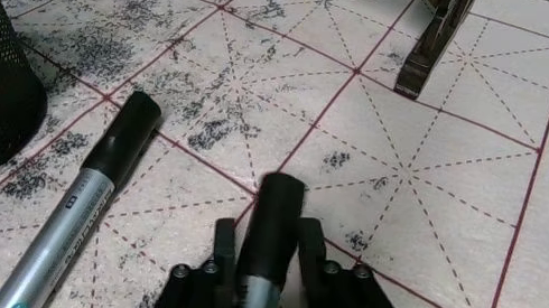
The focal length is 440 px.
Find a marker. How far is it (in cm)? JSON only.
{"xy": [106, 169], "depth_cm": 18.6}
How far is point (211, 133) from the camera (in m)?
0.221
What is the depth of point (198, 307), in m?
0.129
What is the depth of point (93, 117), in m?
0.227
